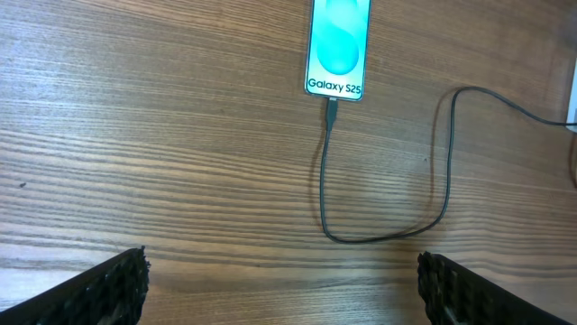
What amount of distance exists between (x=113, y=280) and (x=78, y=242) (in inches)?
9.92

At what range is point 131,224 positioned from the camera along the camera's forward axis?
28.6 cm

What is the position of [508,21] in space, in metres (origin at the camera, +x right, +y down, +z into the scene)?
(0.307, -0.199, 0.406)

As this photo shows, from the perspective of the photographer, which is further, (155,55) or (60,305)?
(155,55)

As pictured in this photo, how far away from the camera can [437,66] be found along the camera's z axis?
37.6 cm

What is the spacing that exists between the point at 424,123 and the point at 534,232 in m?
0.266

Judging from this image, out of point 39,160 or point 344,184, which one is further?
point 344,184

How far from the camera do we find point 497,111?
409mm

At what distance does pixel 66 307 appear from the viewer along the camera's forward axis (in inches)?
2.47

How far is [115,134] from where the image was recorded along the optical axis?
0.277m

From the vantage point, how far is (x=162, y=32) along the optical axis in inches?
11.15

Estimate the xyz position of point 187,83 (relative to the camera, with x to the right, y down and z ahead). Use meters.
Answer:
(-0.102, -0.080, 0.292)

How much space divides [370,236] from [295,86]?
20.4 cm

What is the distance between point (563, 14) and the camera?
43.5cm

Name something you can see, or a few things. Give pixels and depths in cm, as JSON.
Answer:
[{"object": "charger", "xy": [322, 181], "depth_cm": 33.9}]

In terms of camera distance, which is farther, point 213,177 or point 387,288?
point 387,288

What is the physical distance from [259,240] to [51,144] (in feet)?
0.714

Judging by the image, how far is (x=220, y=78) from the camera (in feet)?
0.988
